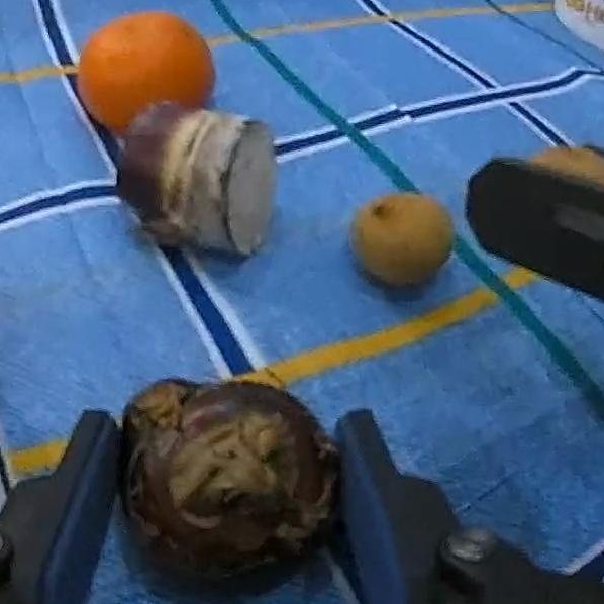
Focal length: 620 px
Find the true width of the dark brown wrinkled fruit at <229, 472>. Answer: Best guess: 3.9cm.
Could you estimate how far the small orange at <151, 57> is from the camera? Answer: Maybe 19.2cm.
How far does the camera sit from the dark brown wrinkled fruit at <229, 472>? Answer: 10.1cm from the camera.
